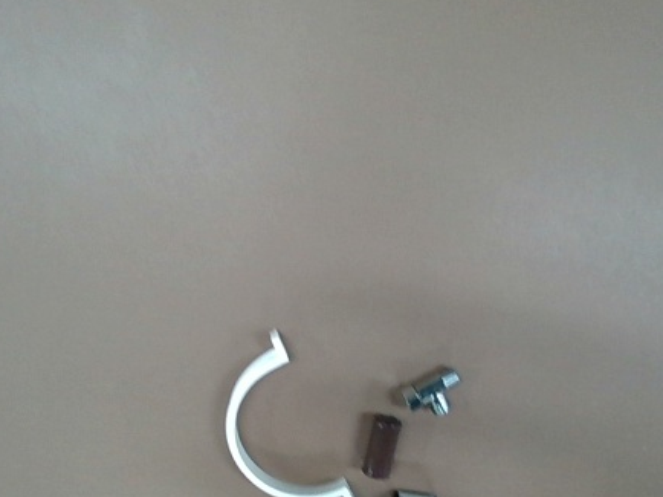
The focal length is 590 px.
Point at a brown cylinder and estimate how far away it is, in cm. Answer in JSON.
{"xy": [384, 438], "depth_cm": 59.7}
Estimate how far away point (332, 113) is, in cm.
53.8
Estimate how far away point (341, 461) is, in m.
0.62
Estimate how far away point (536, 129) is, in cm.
56.4
